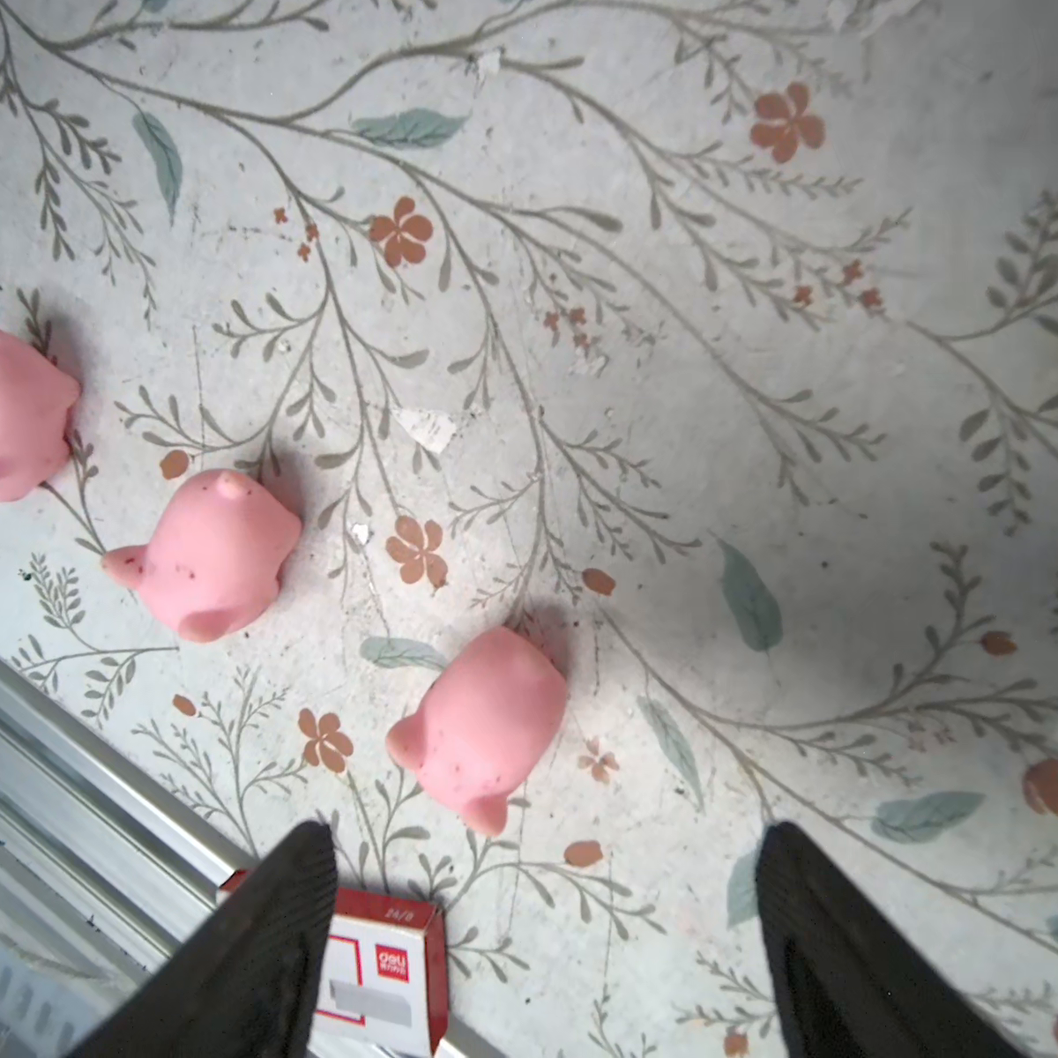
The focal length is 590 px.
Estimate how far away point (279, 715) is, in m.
0.18
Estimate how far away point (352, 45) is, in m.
0.14
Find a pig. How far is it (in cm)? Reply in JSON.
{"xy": [204, 570], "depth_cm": 14.5}
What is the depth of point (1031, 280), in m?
0.12
